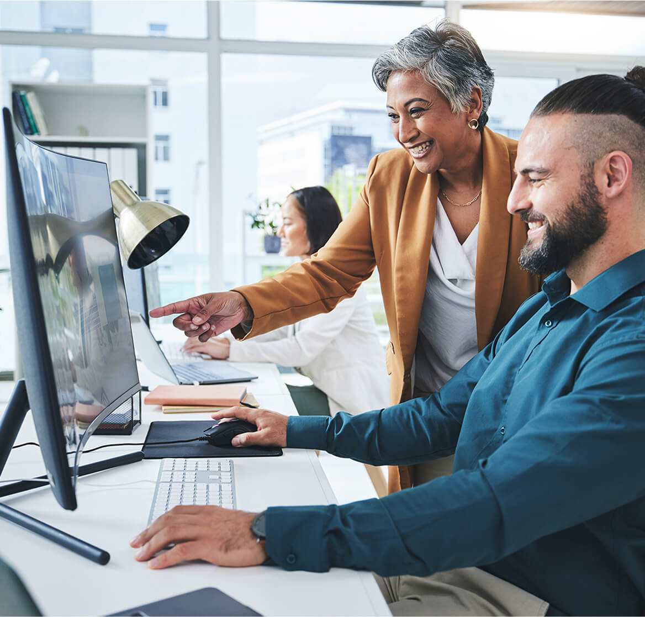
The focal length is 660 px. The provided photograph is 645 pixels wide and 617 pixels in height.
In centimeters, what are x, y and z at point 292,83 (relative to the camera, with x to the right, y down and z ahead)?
(-21, -157, 458)

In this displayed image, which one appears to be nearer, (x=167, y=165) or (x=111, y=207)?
(x=111, y=207)

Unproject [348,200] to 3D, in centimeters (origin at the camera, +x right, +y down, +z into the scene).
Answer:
(19, -77, 471)

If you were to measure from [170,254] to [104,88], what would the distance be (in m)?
1.13

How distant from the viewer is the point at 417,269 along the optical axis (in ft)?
5.35

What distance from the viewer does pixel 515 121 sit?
189 inches

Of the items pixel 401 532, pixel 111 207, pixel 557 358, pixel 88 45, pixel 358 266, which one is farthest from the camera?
pixel 88 45

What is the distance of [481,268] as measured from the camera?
1.56 metres

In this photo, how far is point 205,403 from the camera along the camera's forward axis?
1653 millimetres

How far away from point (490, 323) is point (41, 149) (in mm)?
1051

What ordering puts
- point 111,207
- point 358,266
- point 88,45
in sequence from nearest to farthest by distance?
point 111,207 → point 358,266 → point 88,45

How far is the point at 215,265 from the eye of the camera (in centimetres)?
454

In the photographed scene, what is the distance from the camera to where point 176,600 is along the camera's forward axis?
76 cm

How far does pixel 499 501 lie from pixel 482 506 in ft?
0.07

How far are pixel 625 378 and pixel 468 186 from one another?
921 mm

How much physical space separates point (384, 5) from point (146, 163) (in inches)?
78.3

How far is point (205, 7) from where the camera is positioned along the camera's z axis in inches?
172

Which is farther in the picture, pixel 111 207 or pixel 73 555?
pixel 111 207

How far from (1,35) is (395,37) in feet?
8.53

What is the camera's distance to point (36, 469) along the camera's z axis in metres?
1.19

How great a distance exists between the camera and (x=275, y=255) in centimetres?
433

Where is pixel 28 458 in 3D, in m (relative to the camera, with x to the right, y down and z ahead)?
(-0.56, 0.29, 1.26)

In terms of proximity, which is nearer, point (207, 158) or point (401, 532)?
point (401, 532)
